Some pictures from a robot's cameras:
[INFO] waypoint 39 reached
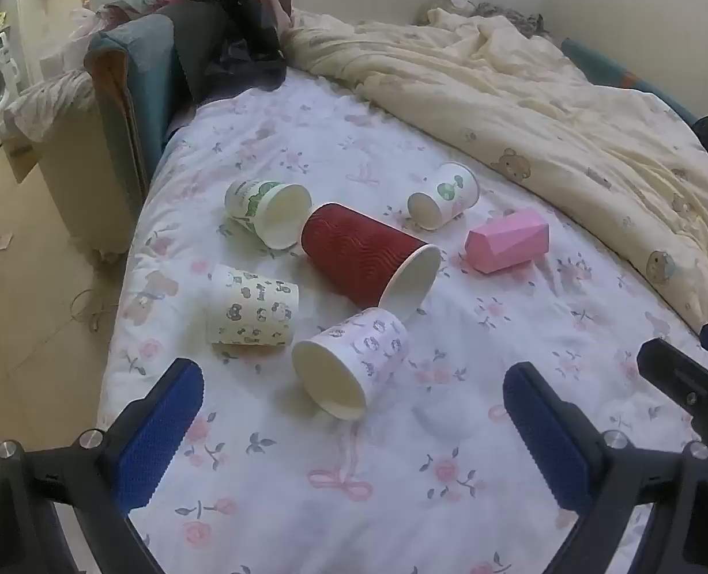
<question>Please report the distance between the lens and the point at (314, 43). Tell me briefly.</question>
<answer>It's roughly 0.731 meters from the lens.</answer>
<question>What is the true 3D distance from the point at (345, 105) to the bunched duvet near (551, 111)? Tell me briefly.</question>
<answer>I get 0.496 meters.</answer>
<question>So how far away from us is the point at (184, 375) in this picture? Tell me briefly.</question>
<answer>Roughly 0.098 meters.</answer>
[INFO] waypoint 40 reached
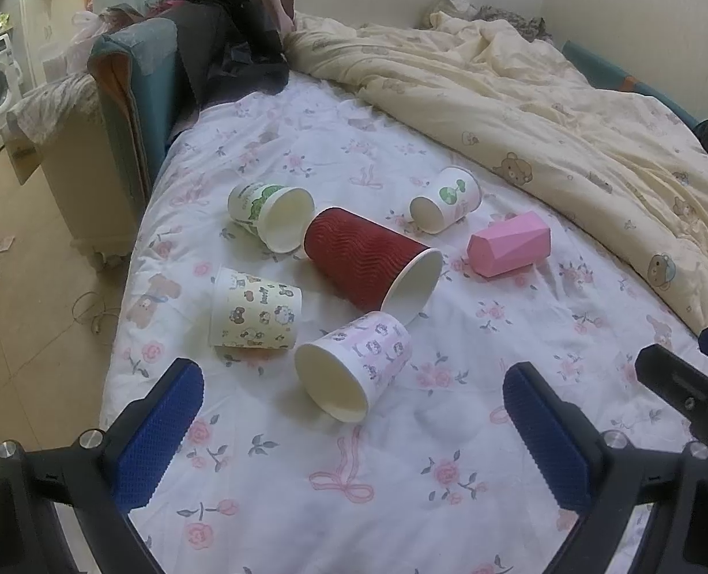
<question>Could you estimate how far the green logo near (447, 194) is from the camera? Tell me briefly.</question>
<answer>The depth is 0.410 meters.</answer>
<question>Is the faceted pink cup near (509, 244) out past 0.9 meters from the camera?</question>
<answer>Nope.</answer>
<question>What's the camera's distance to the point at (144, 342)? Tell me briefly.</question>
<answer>I'd estimate 0.264 meters.</answer>
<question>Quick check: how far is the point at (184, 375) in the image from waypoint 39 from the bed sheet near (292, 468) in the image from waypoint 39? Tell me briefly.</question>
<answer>roughly 0.170 meters</answer>
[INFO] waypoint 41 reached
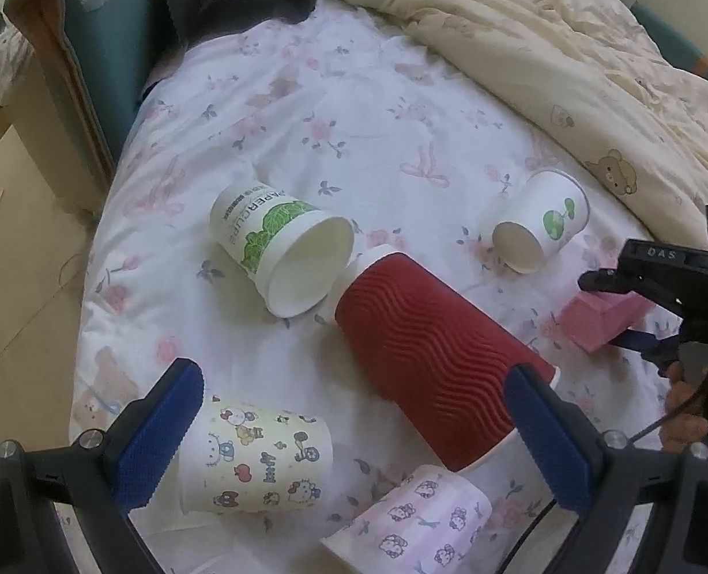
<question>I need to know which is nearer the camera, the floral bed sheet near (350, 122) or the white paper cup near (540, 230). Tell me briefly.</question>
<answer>Looks like the white paper cup.</answer>
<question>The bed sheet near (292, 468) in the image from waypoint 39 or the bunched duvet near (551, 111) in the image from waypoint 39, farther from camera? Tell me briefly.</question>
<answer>The farther one is the bunched duvet.</answer>
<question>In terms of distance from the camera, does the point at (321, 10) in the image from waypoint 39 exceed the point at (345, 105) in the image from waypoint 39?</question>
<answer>Yep.</answer>
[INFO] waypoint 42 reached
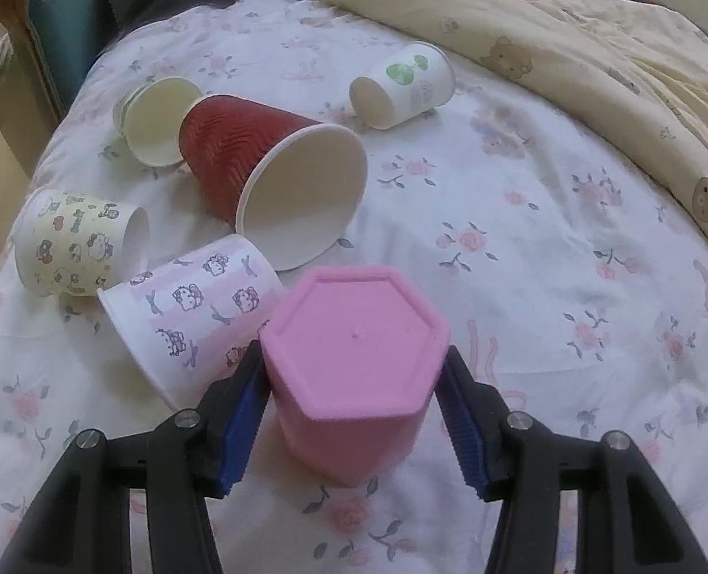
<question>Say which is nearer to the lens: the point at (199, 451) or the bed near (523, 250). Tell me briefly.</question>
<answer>Looks like the point at (199, 451).</answer>
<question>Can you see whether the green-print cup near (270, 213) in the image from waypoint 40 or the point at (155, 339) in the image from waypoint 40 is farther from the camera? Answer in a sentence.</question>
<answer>The green-print cup near (270, 213) in the image from waypoint 40 is the farther one.</answer>
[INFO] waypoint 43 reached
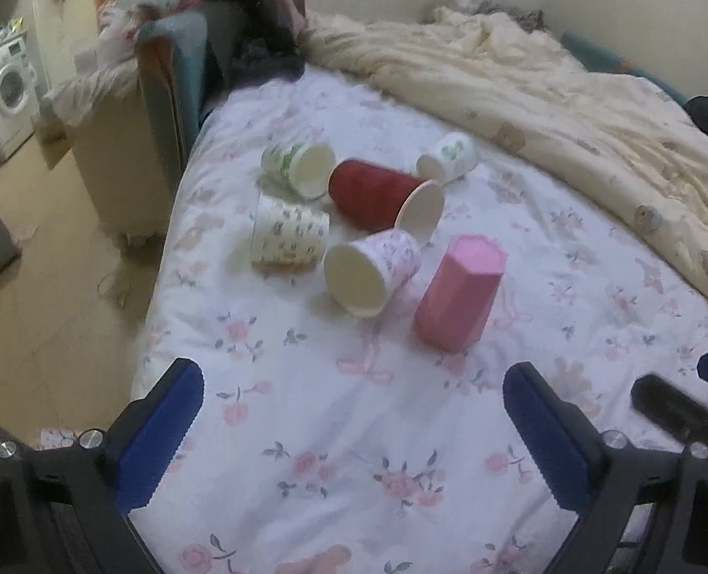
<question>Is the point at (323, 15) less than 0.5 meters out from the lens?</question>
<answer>Nope.</answer>
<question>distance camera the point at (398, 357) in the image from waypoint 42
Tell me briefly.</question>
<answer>I'd say 0.091 meters.</answer>
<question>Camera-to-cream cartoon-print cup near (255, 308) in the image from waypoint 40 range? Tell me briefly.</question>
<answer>I'd estimate 0.263 meters.</answer>
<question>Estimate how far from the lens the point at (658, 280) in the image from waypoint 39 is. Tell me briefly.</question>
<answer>Somewhere near 0.377 meters.</answer>
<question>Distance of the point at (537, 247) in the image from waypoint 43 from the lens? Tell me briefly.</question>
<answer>Its depth is about 0.422 meters.</answer>
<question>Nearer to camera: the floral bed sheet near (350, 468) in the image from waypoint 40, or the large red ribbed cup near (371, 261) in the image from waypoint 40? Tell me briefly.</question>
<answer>I'd say the floral bed sheet.</answer>
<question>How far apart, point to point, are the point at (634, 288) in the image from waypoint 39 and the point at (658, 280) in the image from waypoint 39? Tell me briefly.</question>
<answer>Approximately 0.048 meters.</answer>
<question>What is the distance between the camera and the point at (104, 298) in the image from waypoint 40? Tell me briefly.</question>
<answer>0.831 meters or so.</answer>
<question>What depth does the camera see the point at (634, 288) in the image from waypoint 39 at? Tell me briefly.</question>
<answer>It's roughly 0.390 meters from the lens.</answer>
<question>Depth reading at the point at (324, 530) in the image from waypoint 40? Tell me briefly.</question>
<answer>Its depth is about 0.206 meters.</answer>
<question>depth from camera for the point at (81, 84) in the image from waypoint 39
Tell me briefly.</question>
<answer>Approximately 0.451 meters.</answer>
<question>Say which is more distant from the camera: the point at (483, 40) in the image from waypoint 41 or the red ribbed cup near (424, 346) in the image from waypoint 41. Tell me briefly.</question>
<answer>It's the point at (483, 40) in the image from waypoint 41.</answer>
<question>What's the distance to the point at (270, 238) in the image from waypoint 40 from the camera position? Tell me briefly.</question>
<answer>Maybe 0.352 meters.</answer>
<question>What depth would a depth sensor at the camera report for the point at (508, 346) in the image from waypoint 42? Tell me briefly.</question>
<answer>0.190 meters.</answer>
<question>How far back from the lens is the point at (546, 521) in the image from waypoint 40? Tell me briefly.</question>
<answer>Somewhere near 0.213 meters.</answer>
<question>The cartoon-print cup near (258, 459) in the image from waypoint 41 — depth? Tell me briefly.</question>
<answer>Roughly 0.141 meters.</answer>
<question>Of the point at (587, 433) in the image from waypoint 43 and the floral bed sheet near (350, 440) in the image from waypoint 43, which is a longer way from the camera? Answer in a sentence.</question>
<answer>The farther one is the floral bed sheet near (350, 440) in the image from waypoint 43.</answer>
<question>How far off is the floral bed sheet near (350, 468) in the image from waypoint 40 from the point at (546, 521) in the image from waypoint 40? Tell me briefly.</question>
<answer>It's about 0.172 meters.</answer>
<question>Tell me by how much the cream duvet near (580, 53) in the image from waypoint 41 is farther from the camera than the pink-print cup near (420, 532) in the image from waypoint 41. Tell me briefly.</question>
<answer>Just about 0.301 meters.</answer>
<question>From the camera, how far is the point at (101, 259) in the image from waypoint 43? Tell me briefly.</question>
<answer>Around 0.950 meters.</answer>
